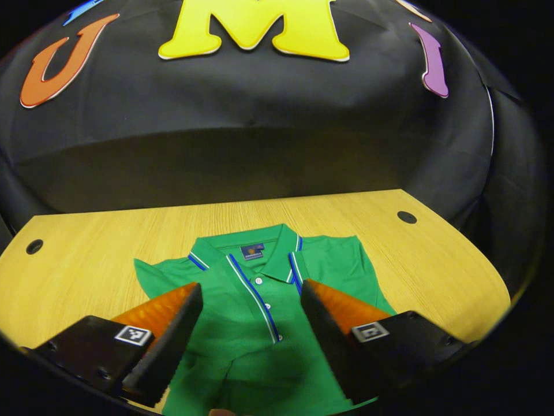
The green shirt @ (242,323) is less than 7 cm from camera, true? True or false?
False

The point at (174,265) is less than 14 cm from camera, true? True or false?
False

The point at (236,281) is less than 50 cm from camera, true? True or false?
True

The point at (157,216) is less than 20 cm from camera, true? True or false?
False

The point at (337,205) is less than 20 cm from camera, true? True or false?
False

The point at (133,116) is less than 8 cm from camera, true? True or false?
False

